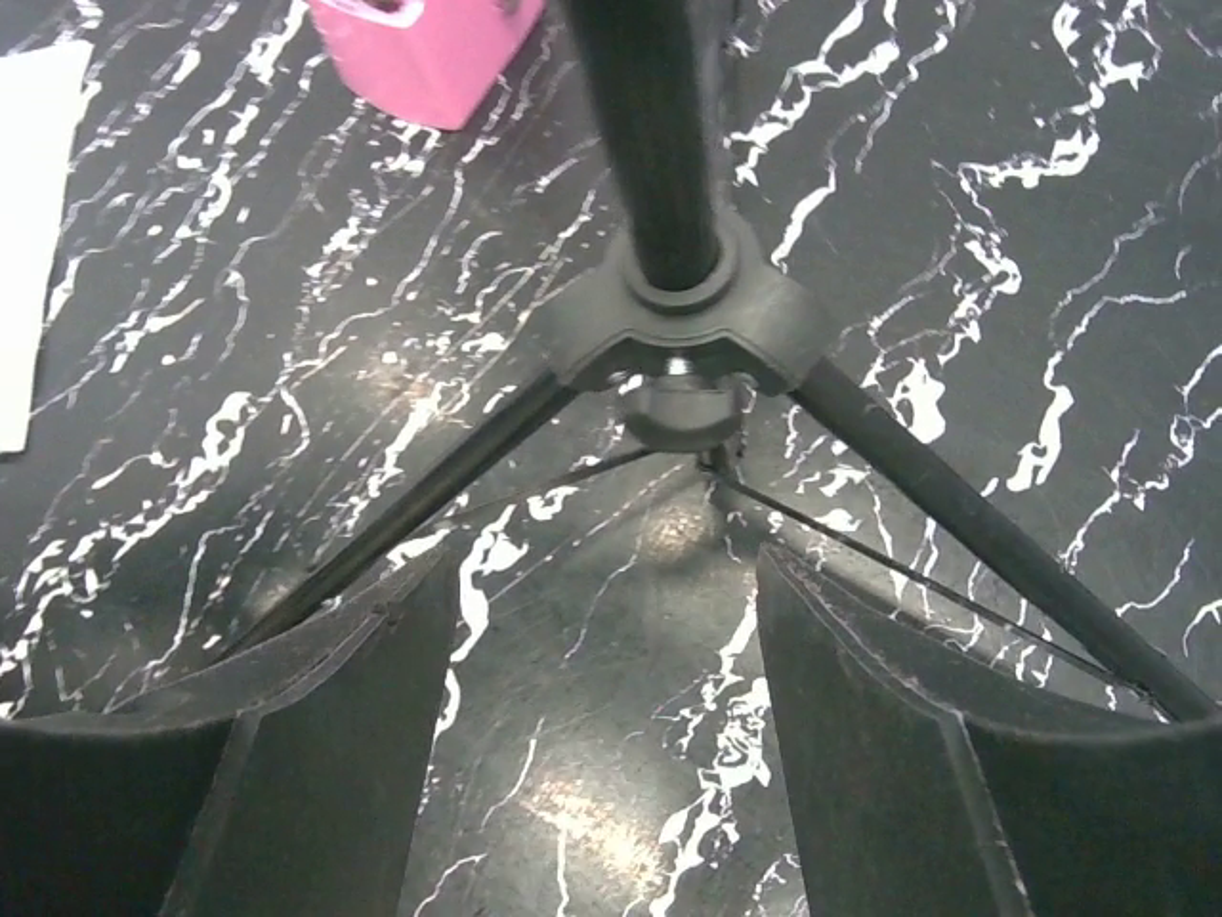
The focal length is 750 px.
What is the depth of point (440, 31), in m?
0.382
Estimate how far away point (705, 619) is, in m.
0.325
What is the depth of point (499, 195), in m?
0.407
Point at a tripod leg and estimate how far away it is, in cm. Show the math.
Location: (854, 419)
Edge pixels: (991, 567), (1022, 531)
Apparent span = √((1022 - 991)² + (567 - 531)²) = 48 px
Real span ≈ 1.2 cm
Distance from the camera = focal length × real span / apparent span = 750 × 1.2 / 48 = 18.8 cm
